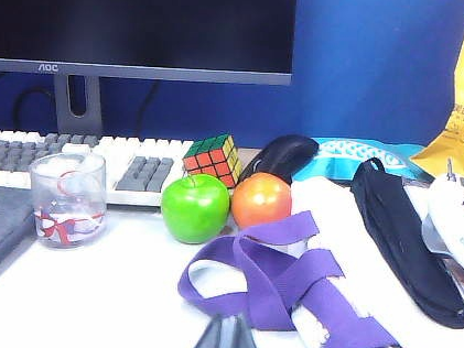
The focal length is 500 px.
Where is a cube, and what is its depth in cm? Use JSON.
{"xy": [211, 161], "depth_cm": 65.5}
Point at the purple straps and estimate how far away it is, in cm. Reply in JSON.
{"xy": [280, 289], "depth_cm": 45.6}
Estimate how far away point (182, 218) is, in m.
0.560
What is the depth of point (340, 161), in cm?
68.6
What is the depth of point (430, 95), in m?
0.790
